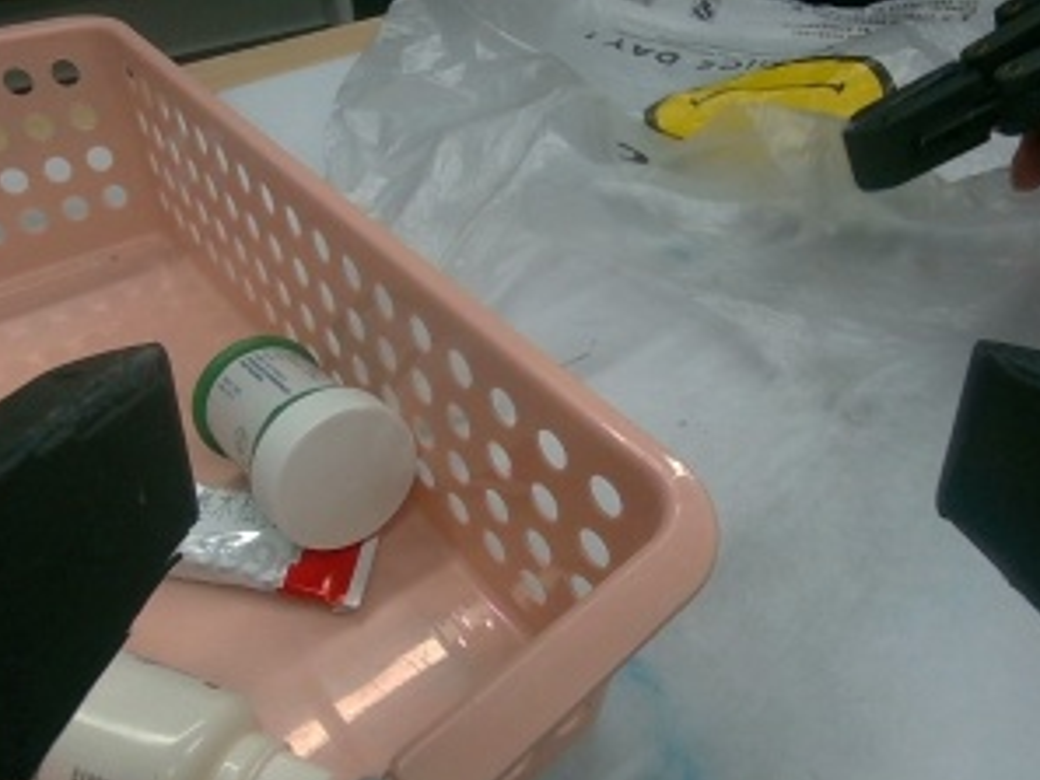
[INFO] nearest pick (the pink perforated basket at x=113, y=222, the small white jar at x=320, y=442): small white jar
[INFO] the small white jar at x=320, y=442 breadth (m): 0.032
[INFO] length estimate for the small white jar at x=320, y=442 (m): 0.065
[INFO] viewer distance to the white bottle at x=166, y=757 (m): 0.146
